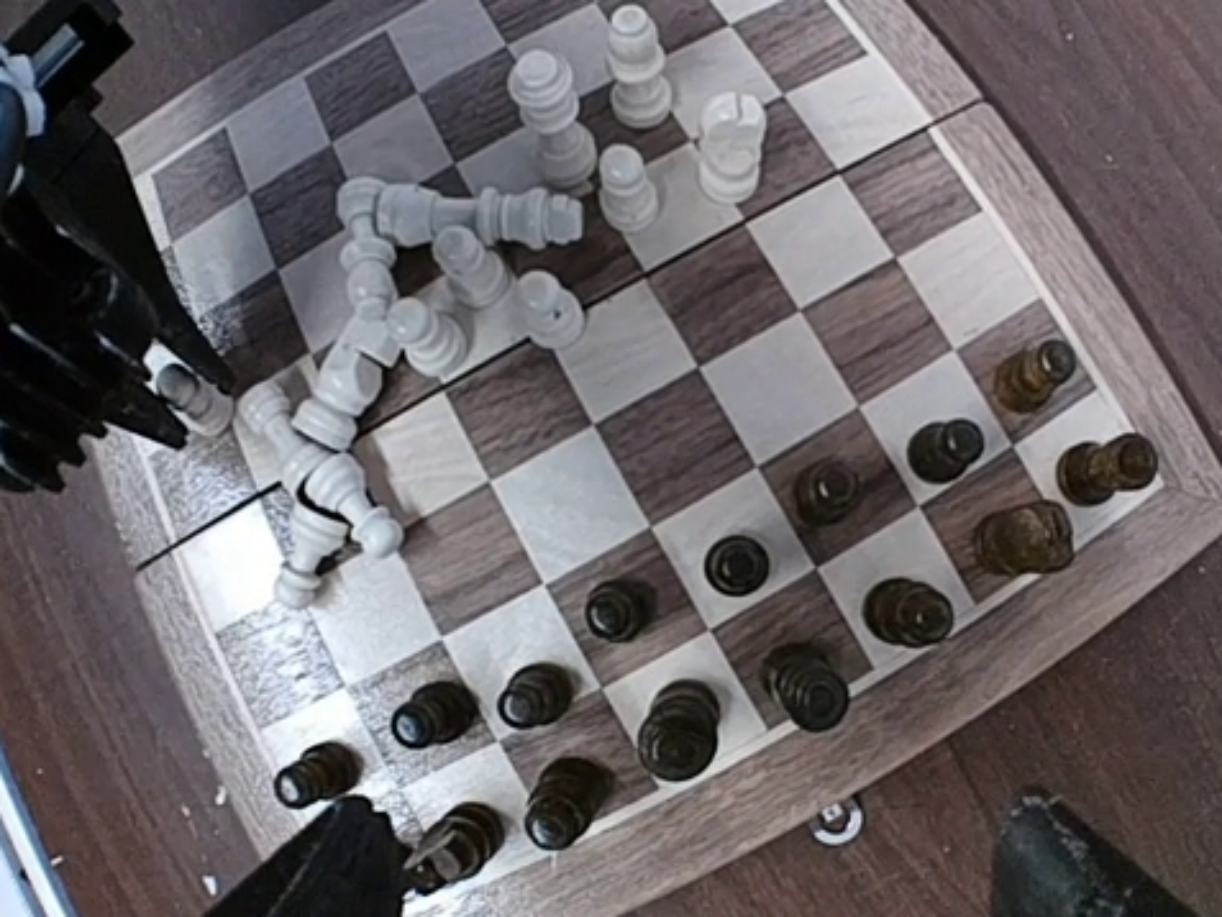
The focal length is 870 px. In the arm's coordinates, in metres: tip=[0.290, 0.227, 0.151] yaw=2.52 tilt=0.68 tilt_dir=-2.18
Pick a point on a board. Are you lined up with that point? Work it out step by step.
Board: at (844, 311)
Going straight down, the gripper lands at: (695, 753)
Offset right in the picture ~ 0.041 m
Offset up in the picture ~ 0.104 m
Picture right, in the arm's axes = (cos(yaw), sin(yaw)) = (cos(2.52), sin(2.52)) = (-0.813, 0.582)
Picture up, in the arm's axes = (-sin(yaw), cos(yaw)) = (-0.582, -0.813)
Move = offset right * picture right + offset up * picture up = 0.041 * (-0.813, 0.582) + 0.104 * (-0.582, -0.813) = (-0.094, -0.061) m
Target = tip + move = (0.290, 0.227) + (-0.094, -0.061) = (0.196, 0.166) m
Length of the move = sqrt((-0.094)**2 + (-0.061)**2) = 0.112 m
Lined up (within 0.02 m)? 0.112 >= 0.02, so no
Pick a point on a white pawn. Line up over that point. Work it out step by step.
White pawn: at (626, 188)
Going straight down, the gripper lands at: (695, 753)
Offset right in the picture ~ -0.015 m
Offset up in the picture ~ 0.131 m
Picture right, in the arm's axes = (cos(yaw), sin(yaw)) = (cos(2.52), sin(2.52)) = (-0.813, 0.582)
Picture up, in the arm's axes = (-sin(yaw), cos(yaw)) = (-0.582, -0.813)
Move = offset right * picture right + offset up * picture up = -0.015 * (-0.813, 0.582) + 0.131 * (-0.582, -0.813) = (-0.064, -0.115) m
Target = tip + move = (0.290, 0.227) + (-0.064, -0.115) = (0.226, 0.112) m
Length of the move = sqrt((-0.064)**2 + (-0.115)**2) = 0.132 m
Lined up before the move (within 0.02 m)? 0.132 >= 0.02, so no
